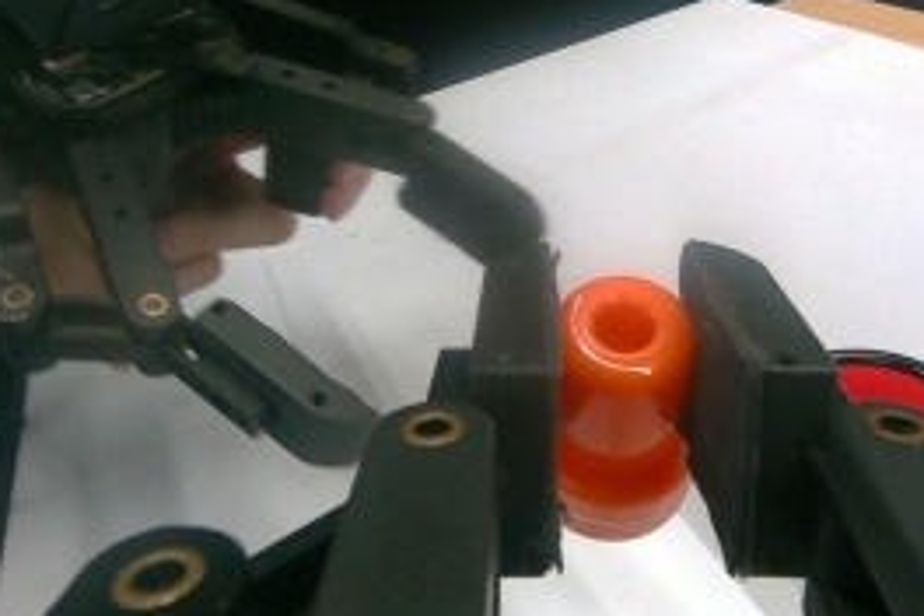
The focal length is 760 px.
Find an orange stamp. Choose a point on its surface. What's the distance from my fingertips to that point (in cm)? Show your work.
Where the fingertips would meet: pixel (611, 323), depth ≈ 11.2 cm
Orange stamp: pixel (621, 386), depth ≈ 9.0 cm
Forward = object depth - fingertip depth = 9.0 - 11.2 = -2.2 cm
Right of the fingertips ≈ -0.1 cm
Down from the fingertips ≈ 0.6 cm
Distance = sqrt(forward^2 + right^2 + down^2) = sqrt((-2.2)^2 + (-0.1)^2 + 0.6^2) = 2.3 cm
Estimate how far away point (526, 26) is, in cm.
70.1
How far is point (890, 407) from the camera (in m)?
0.07
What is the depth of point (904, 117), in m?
0.39
